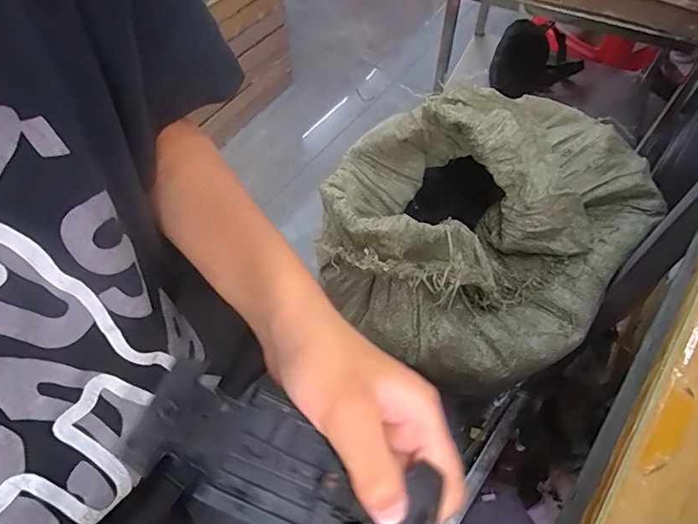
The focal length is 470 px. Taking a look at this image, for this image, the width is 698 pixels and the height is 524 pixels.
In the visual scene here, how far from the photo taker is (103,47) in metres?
0.218

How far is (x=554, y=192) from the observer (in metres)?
0.513

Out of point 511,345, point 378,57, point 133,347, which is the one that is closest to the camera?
point 133,347

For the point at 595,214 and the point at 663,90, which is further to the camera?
the point at 663,90

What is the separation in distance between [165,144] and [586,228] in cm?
43.4

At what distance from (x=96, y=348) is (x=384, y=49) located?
1.559 meters

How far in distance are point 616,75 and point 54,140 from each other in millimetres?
1451

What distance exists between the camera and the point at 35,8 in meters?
0.186

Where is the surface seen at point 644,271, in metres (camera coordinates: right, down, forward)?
(0.311, 0.010, 0.490)

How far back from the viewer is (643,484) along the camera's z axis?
0.178 m

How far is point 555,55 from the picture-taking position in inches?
49.46

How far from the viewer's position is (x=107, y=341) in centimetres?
27.0

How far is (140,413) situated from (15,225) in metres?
0.145

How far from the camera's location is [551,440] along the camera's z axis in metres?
0.706

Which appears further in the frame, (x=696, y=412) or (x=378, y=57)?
(x=378, y=57)

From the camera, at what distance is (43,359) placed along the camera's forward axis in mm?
253

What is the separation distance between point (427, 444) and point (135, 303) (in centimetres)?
16.9

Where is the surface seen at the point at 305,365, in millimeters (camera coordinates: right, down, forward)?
(-18, 43, 199)

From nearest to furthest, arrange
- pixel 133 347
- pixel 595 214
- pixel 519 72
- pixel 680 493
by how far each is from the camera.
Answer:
pixel 680 493 < pixel 133 347 < pixel 595 214 < pixel 519 72

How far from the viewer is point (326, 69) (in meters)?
1.661

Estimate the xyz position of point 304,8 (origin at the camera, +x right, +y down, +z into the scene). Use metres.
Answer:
(-0.165, -0.940, 1.759)

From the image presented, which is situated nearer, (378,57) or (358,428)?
(358,428)

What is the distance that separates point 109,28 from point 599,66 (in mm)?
1414
